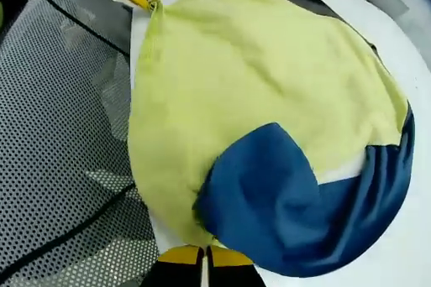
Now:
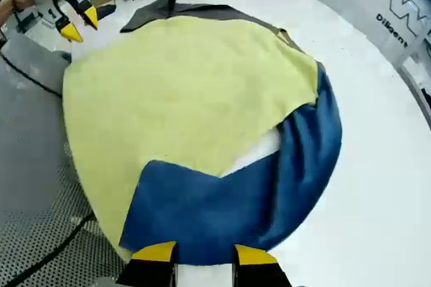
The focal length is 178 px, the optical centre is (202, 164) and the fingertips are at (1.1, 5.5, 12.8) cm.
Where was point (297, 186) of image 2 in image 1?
[362, 222]
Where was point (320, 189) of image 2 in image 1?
[379, 232]
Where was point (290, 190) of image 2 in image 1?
[356, 223]
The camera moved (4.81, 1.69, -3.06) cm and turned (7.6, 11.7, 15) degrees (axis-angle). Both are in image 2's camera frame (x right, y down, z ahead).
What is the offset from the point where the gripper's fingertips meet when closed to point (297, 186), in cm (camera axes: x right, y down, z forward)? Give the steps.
Same point in image 1: (362, 222)
Lens distortion: too large to triangulate
Estimated depth ≈ 15.8 cm
Right of the camera ≈ 9.5 cm
Down from the camera ≈ 2.2 cm
From the fingertips = (right, down, depth) - fingertips = (9.5, 2.2, 15.8) - (1.1, 5.5, 12.8) = (8.4, -3.3, 3.0) cm
Between the fingers? no
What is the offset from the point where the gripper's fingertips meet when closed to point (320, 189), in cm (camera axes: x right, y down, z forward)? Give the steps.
Same point in image 1: (379, 232)
Lens distortion: too large to triangulate
Estimated depth ≈ 15.4 cm
Right of the camera ≈ 12.2 cm
Down from the camera ≈ 2.5 cm
From the fingertips = (right, down, depth) - fingertips = (12.2, 2.5, 15.4) - (1.1, 5.5, 12.8) = (11.1, -3.0, 2.6) cm
Between the fingers? no
